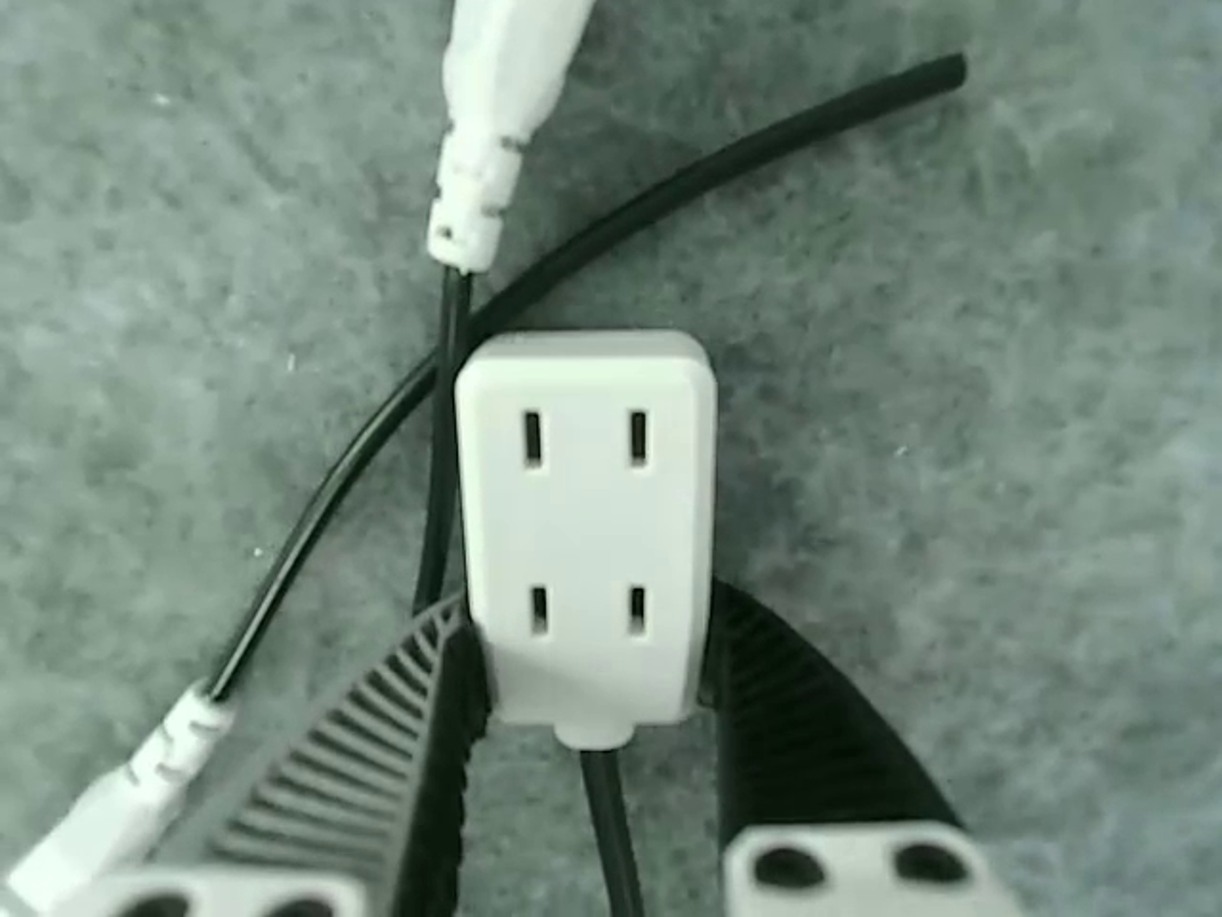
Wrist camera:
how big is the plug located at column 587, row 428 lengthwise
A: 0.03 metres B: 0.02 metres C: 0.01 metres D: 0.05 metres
D
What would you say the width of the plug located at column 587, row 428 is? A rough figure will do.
0.03 metres
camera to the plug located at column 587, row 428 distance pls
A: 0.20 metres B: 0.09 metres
B
